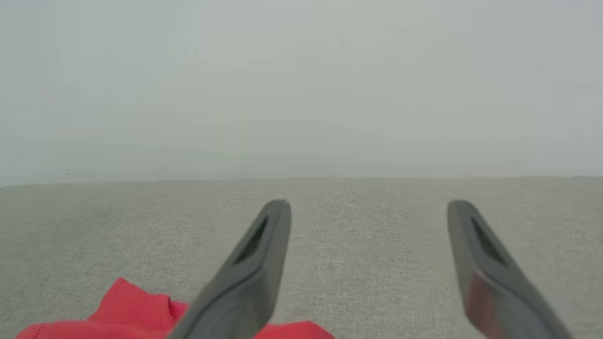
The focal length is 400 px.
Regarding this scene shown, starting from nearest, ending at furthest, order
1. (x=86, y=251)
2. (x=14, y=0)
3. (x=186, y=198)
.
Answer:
(x=86, y=251) → (x=186, y=198) → (x=14, y=0)

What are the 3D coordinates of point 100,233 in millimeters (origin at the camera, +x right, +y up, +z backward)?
(-220, -71, -471)

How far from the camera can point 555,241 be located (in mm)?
333

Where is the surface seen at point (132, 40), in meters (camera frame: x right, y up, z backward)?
(-0.264, 0.205, -0.681)

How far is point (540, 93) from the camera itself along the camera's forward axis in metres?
0.548

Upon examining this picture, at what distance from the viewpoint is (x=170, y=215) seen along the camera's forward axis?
48.4 centimetres

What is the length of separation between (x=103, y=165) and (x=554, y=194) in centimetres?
77.9

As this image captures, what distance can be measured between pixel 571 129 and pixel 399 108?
0.269 metres

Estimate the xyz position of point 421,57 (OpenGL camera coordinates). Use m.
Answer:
(0.176, 0.165, -0.571)

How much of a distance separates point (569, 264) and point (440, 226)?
0.395 feet

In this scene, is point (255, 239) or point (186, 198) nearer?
point (255, 239)

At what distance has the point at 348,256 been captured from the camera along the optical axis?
35.8cm

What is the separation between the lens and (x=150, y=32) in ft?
2.189

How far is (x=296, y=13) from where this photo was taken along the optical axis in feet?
1.941

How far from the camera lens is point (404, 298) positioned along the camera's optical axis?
0.302 meters

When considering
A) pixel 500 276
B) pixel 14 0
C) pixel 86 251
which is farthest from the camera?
pixel 14 0

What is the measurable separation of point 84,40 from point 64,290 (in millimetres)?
469

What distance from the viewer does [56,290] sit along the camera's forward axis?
39.0 centimetres

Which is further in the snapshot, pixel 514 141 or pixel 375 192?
pixel 514 141

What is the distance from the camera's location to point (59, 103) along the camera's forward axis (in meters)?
0.778

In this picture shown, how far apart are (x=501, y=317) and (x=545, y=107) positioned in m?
0.600

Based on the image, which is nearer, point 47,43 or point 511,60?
point 511,60

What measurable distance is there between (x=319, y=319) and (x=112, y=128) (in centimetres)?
61.8
